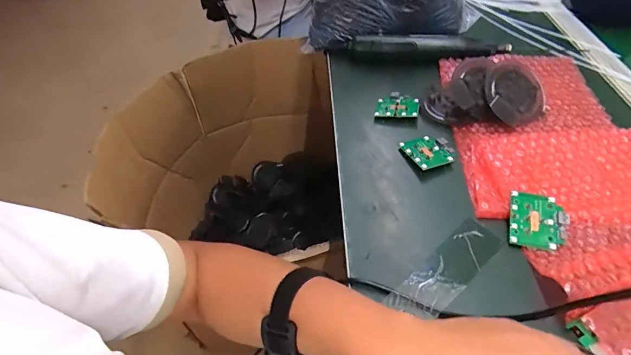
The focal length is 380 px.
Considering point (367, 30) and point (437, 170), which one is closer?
point (437, 170)

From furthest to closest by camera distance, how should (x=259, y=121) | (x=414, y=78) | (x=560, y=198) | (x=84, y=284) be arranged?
1. (x=259, y=121)
2. (x=414, y=78)
3. (x=560, y=198)
4. (x=84, y=284)

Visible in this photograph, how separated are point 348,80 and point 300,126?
1.713 ft

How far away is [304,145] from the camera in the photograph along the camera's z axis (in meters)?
1.16

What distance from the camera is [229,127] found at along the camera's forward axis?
1110 mm

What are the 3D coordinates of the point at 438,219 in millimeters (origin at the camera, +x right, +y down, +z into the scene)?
(137, 47, 428)

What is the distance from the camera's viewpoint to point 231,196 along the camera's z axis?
1.25 m

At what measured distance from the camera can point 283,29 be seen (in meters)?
1.07

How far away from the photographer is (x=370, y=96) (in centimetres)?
58.7

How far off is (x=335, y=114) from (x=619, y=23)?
537 mm

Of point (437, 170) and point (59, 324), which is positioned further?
point (437, 170)

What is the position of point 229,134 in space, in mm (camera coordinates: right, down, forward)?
(-253, -126, 1123)

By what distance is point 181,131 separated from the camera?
1.05 m

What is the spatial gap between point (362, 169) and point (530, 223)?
0.19m

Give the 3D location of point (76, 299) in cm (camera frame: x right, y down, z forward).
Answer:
(-16.7, 8.6, 26.9)

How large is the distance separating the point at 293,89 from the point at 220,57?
0.680 feet

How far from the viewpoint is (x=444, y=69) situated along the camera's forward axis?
59.2cm

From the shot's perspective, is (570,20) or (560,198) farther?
(570,20)

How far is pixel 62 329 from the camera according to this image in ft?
0.80

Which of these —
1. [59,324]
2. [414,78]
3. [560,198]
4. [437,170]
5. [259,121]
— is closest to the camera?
[59,324]

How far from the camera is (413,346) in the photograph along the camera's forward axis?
0.24 m

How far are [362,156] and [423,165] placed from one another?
78mm

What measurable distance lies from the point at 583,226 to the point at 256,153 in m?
0.91
